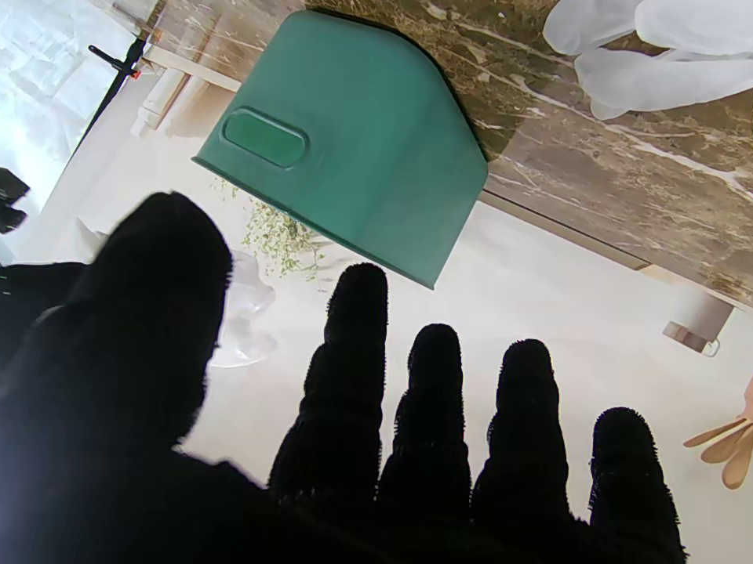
> Confirm or deny: the container at column 354, row 149 is wider than 8 centimetres.
(A) Yes
(B) No
A
> How long is the container at column 354, row 149 please?
(A) 12 centimetres
(B) 24 centimetres
(C) 6 centimetres
(D) 51 centimetres
B
> Which is the more faraway one, the glove at column 684, row 48 or the container at column 354, row 149?
(A) the glove
(B) the container
B
